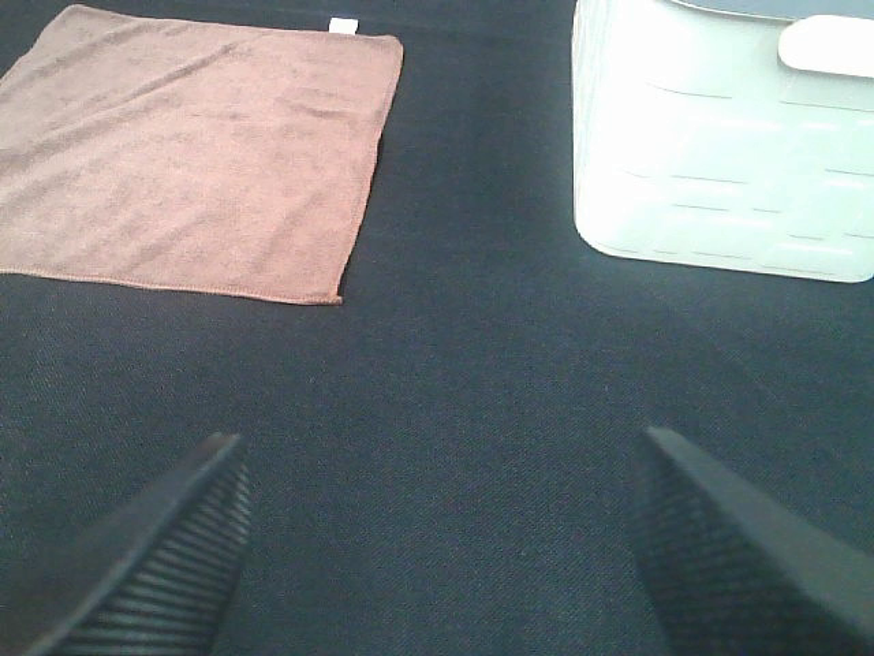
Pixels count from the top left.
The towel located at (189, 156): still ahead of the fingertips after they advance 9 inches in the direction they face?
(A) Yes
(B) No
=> A
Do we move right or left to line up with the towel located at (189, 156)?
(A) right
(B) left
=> B
